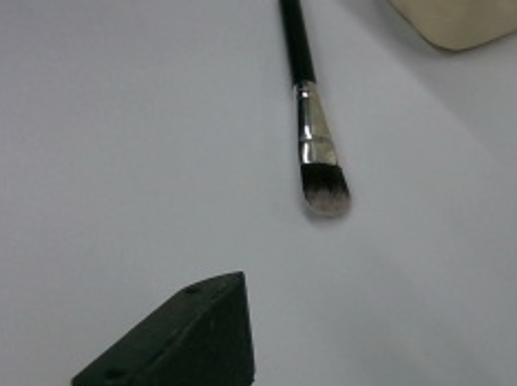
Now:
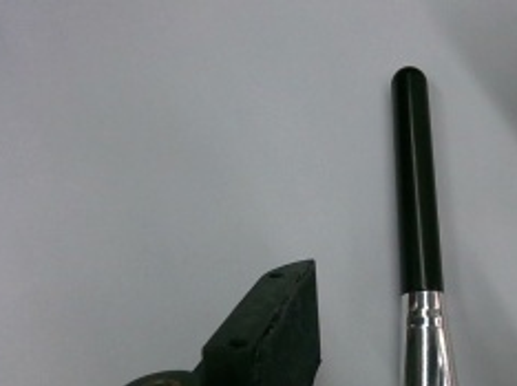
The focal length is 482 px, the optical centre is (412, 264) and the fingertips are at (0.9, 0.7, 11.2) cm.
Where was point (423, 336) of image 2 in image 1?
[306, 104]
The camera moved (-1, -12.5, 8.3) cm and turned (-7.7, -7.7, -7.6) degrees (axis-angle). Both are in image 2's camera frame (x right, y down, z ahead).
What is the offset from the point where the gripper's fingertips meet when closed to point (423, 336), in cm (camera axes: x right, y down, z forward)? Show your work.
Same point in image 1: (306, 104)
Lens distortion: small
Corrected for the turn = (306, 104) rotated by (7.7, 7.7, 7.6) degrees = (395, 23)
Parallax in y = 23 - 336 = -313 px
Pixels from centre = 23 - 264 = -241 px
Depth = (focal length · move down - pixels from centre · move ahead) / parallax = (482 · (-12.5) - (-241) · 8.3) / (-313) = (-6025 - (-2000.3)) / (-313) = -4024.7 / (-313) = 12.9 cm
Right of the camera = (x - centre x) · depth / focal length = (423 - 412) · 12.9 / 482 = 0.3 cm
Down from the camera = (y - centre y) · depth / focal length = (336 - 264) · 12.9 / 482 = 1.9 cm
From the fingertips = (right, down, depth) - fingertips = (0.3, 1.9, 12.9) - (0.9, 0.7, 11.2) = (-0.6, 1.2, 1.7) cm
Is that point where the fingertips would close? maybe
